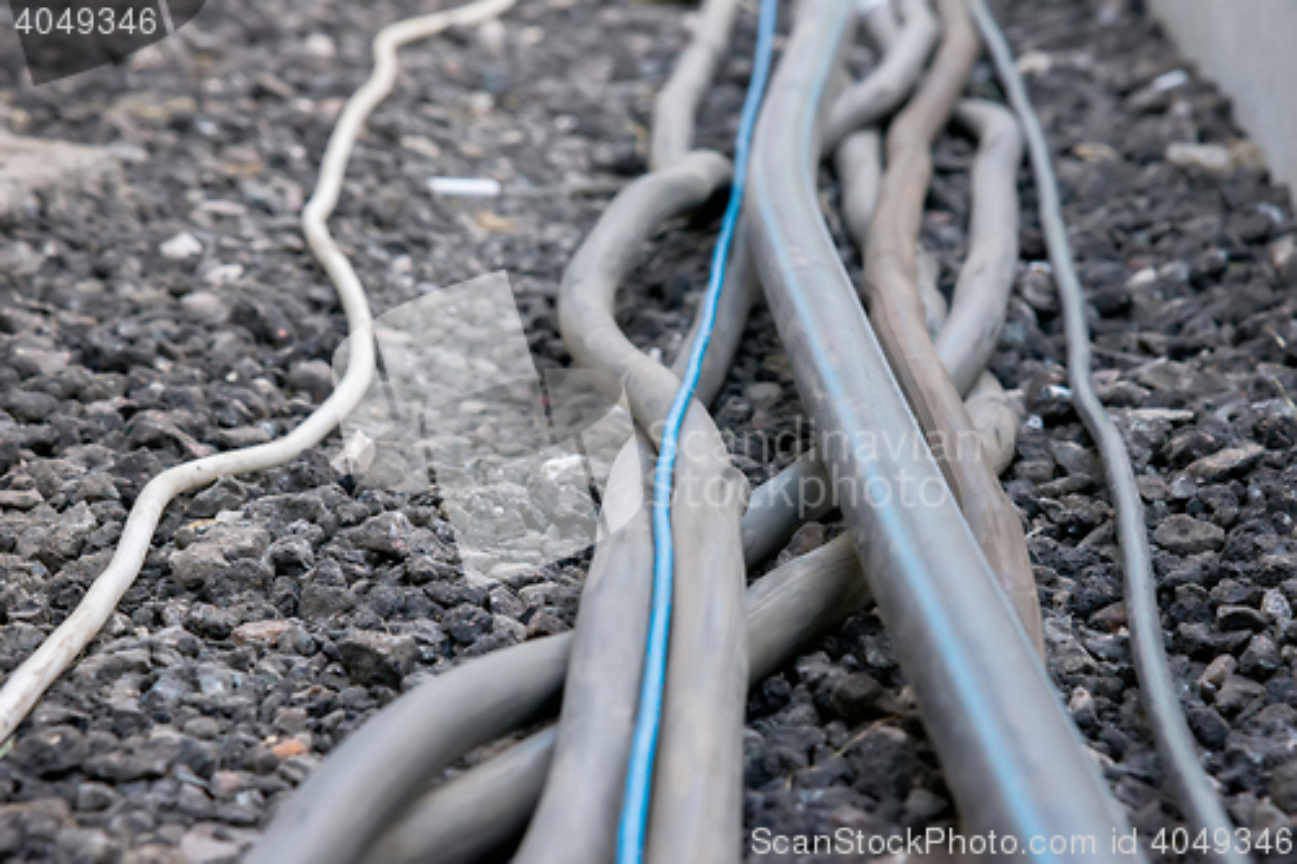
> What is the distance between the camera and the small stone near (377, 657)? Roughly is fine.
521 mm.
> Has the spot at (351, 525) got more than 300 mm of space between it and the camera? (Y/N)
Y
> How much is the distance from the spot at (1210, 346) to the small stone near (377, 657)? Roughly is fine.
They're about 379 mm apart.
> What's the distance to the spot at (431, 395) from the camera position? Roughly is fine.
Around 668 mm.
